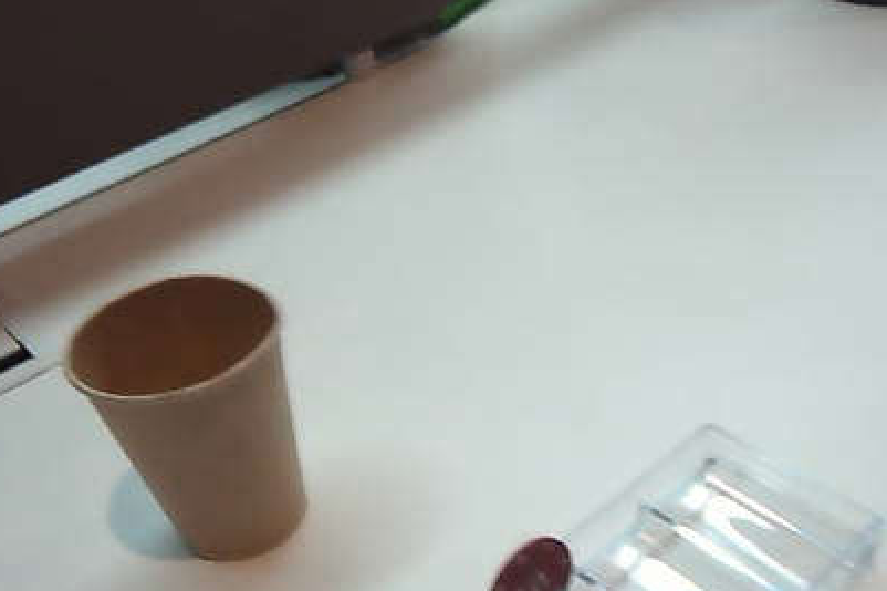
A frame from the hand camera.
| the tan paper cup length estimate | 11 cm |
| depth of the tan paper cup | 34 cm |
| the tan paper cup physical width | 7 cm |
